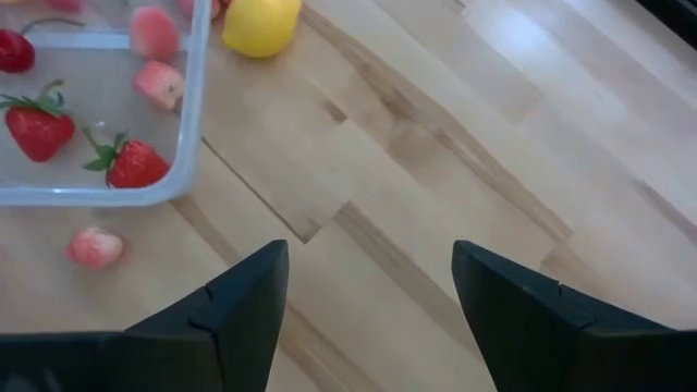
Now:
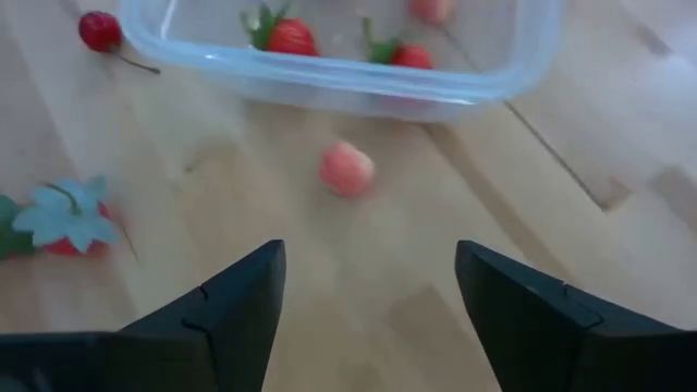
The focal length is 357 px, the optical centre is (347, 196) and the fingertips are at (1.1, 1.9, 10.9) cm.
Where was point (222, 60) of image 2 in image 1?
out of view
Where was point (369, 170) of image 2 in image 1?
[111, 247]
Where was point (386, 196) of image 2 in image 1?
[138, 260]
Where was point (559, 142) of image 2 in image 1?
[270, 195]
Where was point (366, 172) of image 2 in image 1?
[105, 250]
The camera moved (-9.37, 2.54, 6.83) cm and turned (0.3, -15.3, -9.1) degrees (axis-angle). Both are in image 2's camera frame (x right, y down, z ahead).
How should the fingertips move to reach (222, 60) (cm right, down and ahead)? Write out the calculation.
Same point in image 1: out of view, so can't triangulate
Depth by eye ≈ 13.2 cm
Right of the camera = (x - centre x) * depth / focal length = (222 - 347) * 13.2 / 357 = -4.6 cm
Down from the camera = (y - centre y) * depth / focal length = (60 - 196) * 13.2 / 357 = -5.0 cm
Offset = (right, down, depth) - fingertips = (-4.6, -5.0, 13.2) - (1.1, 1.9, 10.9) = (-5.7, -6.9, 2.3) cm
Is that point where the fingertips would close? no
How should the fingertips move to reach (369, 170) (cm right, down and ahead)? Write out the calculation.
Same point in image 1: (111, 247)
Lens distortion: small
With the camera's turn undone = (111, 247) rotated by (-0.3, 15.3, 9.1) degrees = (225, 216)
Shift in x = 225 - 369 = -144 px
Pixels from centre = 225 - 347 = -122 px
Depth = (focal length * move right - pixels from centre * move ahead) / shift = (357 * (-9.37) - (-122) * 6.83) / (-144) = (-3345.09 - (-833.26)) / (-144) = -2511.83 / (-144) = 17.4 cm
Right of the camera = (x - centre x) * depth / focal length = (369 - 347) * 17.4 / 357 = 1.1 cm
Down from the camera = (y - centre y) * depth / focal length = (170 - 196) * 17.4 / 357 = -1.3 cm
Offset = (right, down, depth) - fingertips = (1.1, -1.3, 17.4) - (1.1, 1.9, 10.9) = (0.0, -3.2, 6.5) cm
Is that point where the fingertips would close? no
